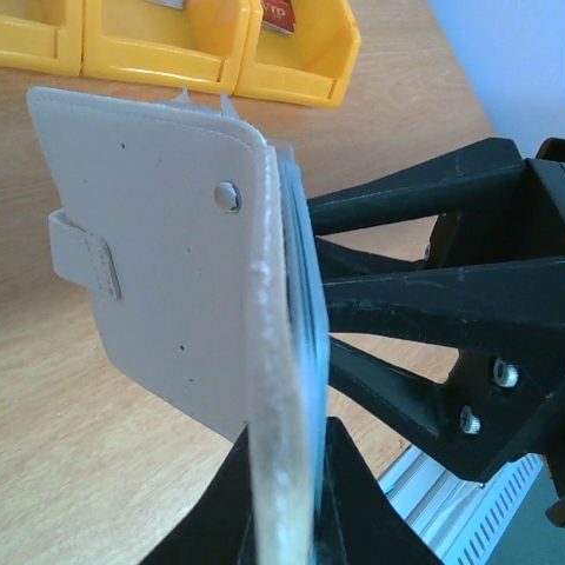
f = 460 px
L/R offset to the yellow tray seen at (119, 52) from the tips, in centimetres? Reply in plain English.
With respect to the gripper tips, the lateral displacement of the yellow tray seen at (119, 52) is 12.5 centimetres left.
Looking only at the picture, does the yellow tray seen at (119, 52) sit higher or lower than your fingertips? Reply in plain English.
In the picture, the yellow tray seen at (119, 52) appears higher than the fingertips.
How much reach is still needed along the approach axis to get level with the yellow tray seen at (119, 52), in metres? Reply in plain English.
In the pointing direction, the distance still to close between the jaws and the yellow tray seen at (119, 52) is 0.281 metres.
